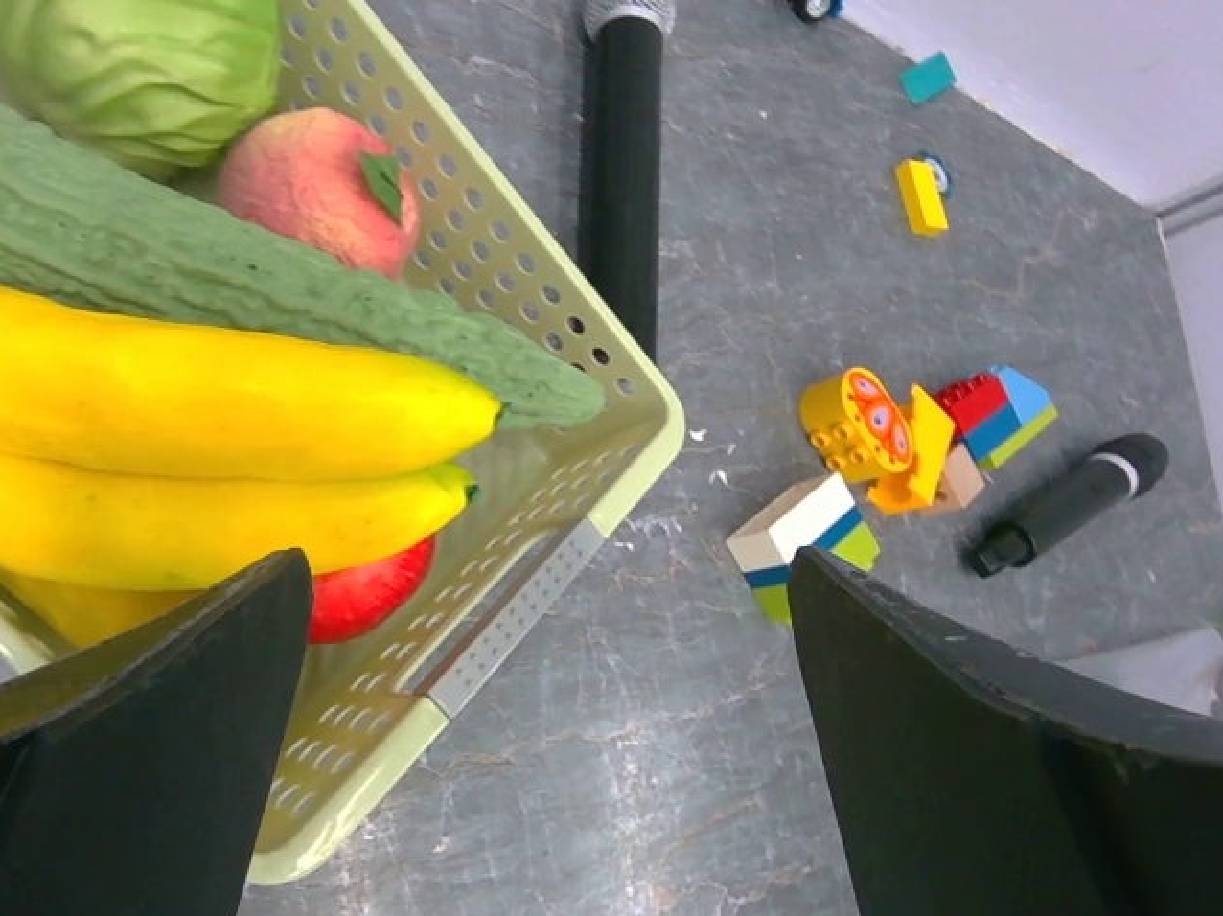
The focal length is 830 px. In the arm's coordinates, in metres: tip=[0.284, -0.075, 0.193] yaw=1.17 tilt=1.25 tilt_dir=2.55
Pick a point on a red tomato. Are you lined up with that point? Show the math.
Red tomato: pixel (378, 591)
Where the gripper would land if lowered vertically: (352, 633)
Offset right in the picture ~ 0.006 m
Offset up in the picture ~ 0.012 m
Picture right, in the arm's axes = (cos(yaw), sin(yaw)) = (cos(1.17), sin(1.17)) = (0.390, 0.921)
Picture up, in the arm's axes = (-sin(yaw), cos(yaw)) = (-0.921, 0.390)
Move = offset right * picture right + offset up * picture up = 0.006 * (0.390, 0.921) + 0.012 * (-0.921, 0.390) = (-0.009, 0.010) m
Goal = tip + move = (0.284, -0.075) + (-0.009, 0.010) = (0.275, -0.065) m
Length of the move = sqrt((-0.009)**2 + 0.010**2) = 0.013 m
Lined up (within 0.02 m)? 0.013 < 0.02, so yes
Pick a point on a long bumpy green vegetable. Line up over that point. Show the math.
Long bumpy green vegetable: pixel (117, 230)
Where the gripper would land if lowered vertically: (352, 633)
Offset right in the picture ~ -0.077 m
Offset up in the picture ~ 0.093 m
Picture right, in the arm's axes = (cos(yaw), sin(yaw)) = (cos(1.17), sin(1.17)) = (0.390, 0.921)
Picture up, in the arm's axes = (-sin(yaw), cos(yaw)) = (-0.921, 0.390)
Move = offset right * picture right + offset up * picture up = -0.077 * (0.390, 0.921) + 0.093 * (-0.921, 0.390) = (-0.116, -0.035) m
Goal = tip + move = (0.284, -0.075) + (-0.116, -0.035) = (0.168, -0.110) m
Length of the move = sqrt((-0.116)**2 + (-0.035)**2) = 0.121 m
Lined up before the move (within 0.02 m)? 0.121 >= 0.02, so no
